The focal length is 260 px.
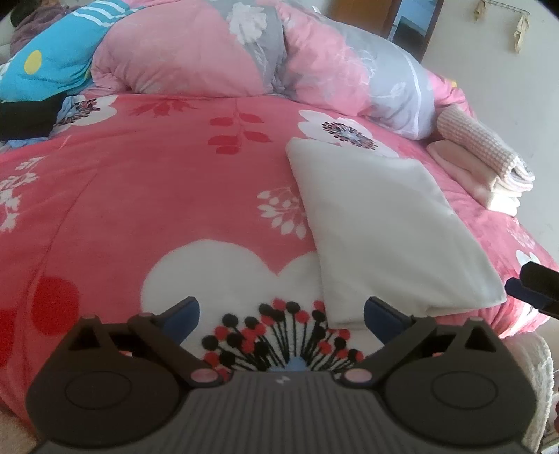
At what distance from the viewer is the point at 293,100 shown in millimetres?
626

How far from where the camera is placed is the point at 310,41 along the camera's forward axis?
48.0 centimetres

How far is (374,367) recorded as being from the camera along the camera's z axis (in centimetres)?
6.1

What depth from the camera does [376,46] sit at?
519 mm

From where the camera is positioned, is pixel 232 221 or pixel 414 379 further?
pixel 232 221

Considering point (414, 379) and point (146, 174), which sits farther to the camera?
point (146, 174)

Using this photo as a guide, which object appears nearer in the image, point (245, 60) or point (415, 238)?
point (415, 238)

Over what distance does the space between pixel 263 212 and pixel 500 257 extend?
417 millimetres

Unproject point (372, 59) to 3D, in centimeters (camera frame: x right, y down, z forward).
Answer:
(23.1, -45.2, 51.6)

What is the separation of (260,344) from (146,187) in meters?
0.20

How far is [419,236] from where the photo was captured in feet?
0.80

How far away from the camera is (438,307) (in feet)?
0.66

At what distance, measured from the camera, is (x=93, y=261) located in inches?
6.45

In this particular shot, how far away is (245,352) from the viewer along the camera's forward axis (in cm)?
15.5

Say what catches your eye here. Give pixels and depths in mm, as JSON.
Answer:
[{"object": "folded white rectangular cloth", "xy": [381, 224], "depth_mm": 244}, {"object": "pink flowered bed quilt", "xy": [157, 196], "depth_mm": 239}]

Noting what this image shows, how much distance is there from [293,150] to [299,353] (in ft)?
0.89

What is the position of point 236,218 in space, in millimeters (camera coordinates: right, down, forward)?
(-43, -19, 245)

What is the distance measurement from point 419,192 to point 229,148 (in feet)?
0.90
